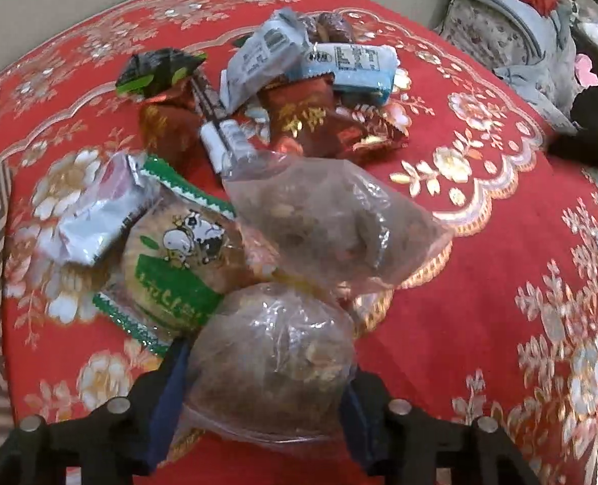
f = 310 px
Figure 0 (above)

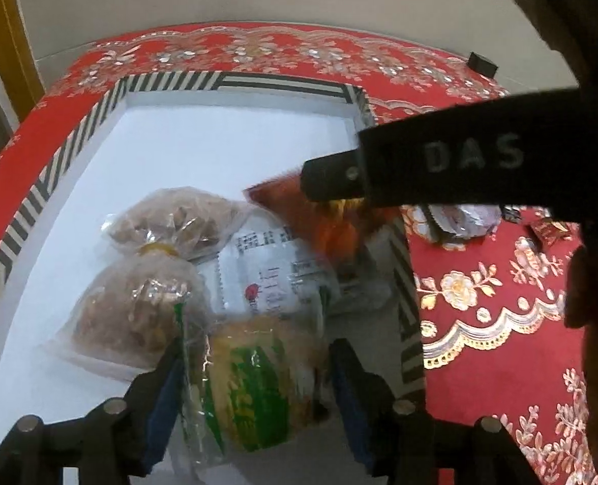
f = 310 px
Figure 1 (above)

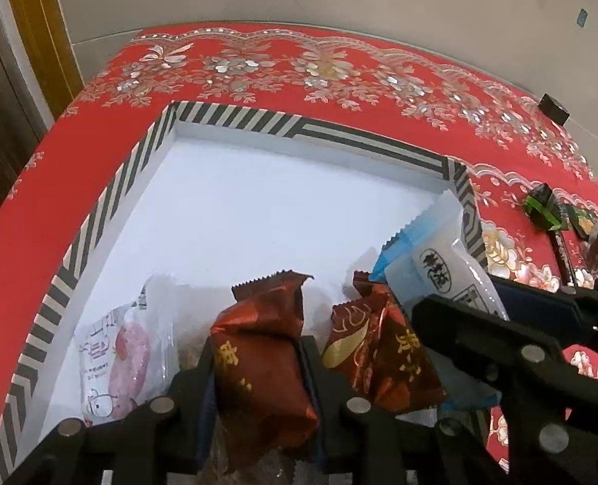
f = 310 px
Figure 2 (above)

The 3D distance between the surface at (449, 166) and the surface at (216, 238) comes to 17.3 cm.
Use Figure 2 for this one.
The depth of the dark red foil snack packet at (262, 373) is 8.6 cm.
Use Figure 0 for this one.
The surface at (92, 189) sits 13.3 cm from the camera.
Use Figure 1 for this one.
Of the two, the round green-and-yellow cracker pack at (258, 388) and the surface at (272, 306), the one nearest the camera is the round green-and-yellow cracker pack at (258, 388).
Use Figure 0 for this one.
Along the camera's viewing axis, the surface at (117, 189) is 12.6 cm out.
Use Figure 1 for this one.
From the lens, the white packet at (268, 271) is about 15.3 cm away.
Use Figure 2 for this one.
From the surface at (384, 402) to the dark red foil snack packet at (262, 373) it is 6.8 cm.
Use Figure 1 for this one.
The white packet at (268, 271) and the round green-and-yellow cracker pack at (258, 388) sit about 7.0 cm from each other.
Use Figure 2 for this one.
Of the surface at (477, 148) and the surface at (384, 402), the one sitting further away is the surface at (477, 148).
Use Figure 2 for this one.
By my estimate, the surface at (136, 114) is 24.7 cm from the camera.
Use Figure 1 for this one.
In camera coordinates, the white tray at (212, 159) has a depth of 22.0 cm.
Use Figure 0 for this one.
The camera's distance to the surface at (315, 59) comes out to 18.1 cm.
